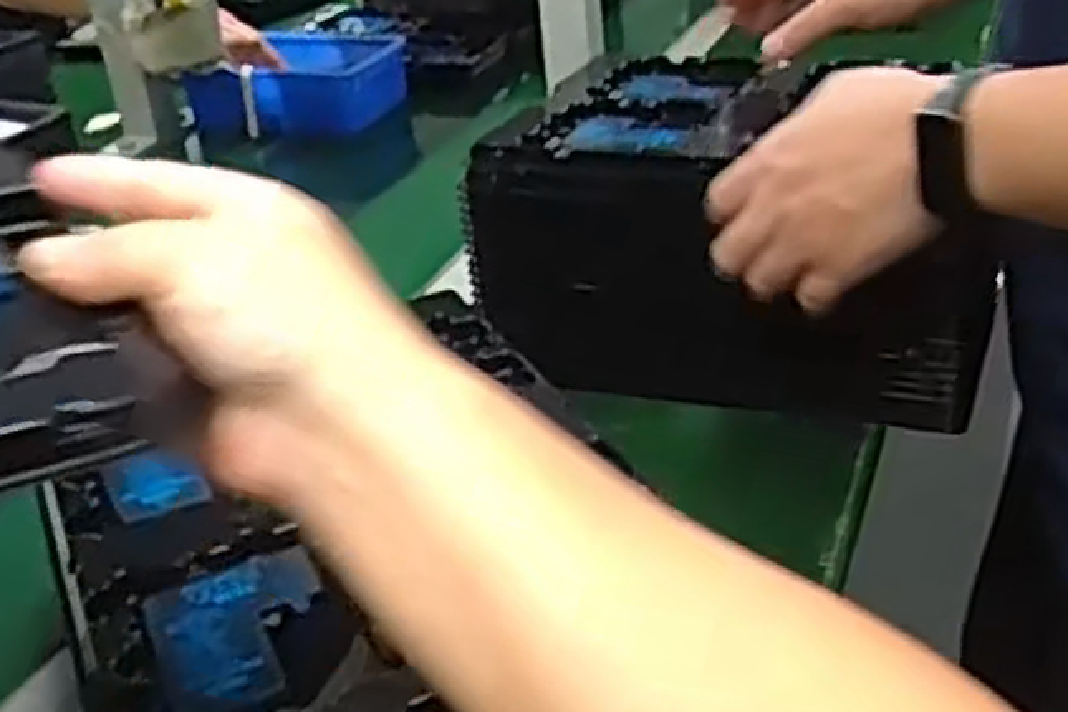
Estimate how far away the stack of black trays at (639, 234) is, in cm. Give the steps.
Opposite edges: (468, 251), (992, 251)
True size ≈ 33.3 cm
Apparent size = 992 − 468 = 524 px
Focal length ≈ 1300 px
Distance = focal length × true size ÷ apparent size = 1300 × 33.3 ÷ 524 = 82.6 cm
